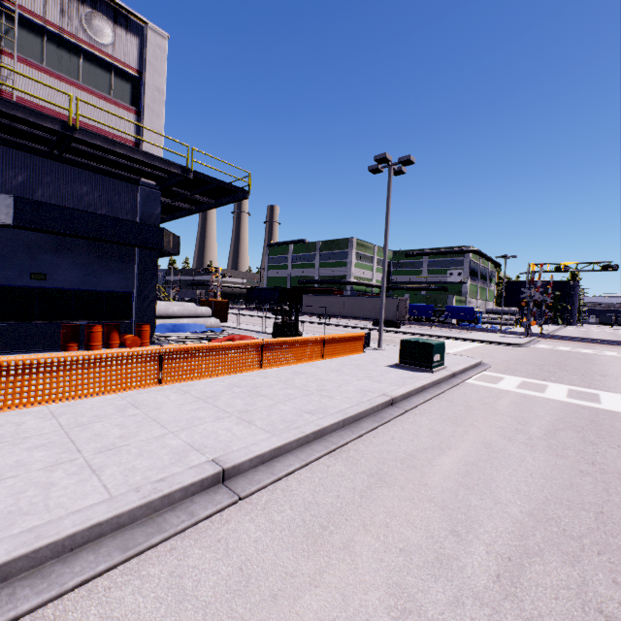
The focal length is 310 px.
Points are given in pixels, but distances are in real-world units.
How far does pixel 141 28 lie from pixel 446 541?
21.3m

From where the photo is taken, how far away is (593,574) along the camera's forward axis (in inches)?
125

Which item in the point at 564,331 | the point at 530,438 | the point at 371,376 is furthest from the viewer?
the point at 564,331

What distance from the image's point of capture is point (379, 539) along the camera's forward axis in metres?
3.49

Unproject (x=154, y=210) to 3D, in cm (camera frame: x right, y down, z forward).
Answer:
(-759, -490, 1514)

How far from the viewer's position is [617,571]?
10.6 feet

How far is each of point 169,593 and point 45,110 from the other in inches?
654

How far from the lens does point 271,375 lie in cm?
979

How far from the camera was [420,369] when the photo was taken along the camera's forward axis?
38.4ft

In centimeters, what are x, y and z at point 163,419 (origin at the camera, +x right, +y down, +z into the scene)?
(-276, 205, 584)

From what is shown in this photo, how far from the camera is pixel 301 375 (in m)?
9.88

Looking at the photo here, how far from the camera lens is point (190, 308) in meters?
21.2

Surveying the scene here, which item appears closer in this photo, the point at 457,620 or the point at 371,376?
the point at 457,620

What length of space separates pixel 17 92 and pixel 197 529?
16.3 metres

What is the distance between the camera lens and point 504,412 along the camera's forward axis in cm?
817

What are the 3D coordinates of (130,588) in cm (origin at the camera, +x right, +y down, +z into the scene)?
(-160, 246, 275)

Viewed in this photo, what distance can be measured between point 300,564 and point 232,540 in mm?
785

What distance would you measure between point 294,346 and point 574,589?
9.25 metres

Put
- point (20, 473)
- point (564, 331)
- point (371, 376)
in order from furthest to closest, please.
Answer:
point (564, 331) > point (371, 376) > point (20, 473)

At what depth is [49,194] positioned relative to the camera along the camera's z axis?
1233 cm

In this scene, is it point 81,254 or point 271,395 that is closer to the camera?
point 271,395

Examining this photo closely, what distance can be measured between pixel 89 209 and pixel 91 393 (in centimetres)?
1013
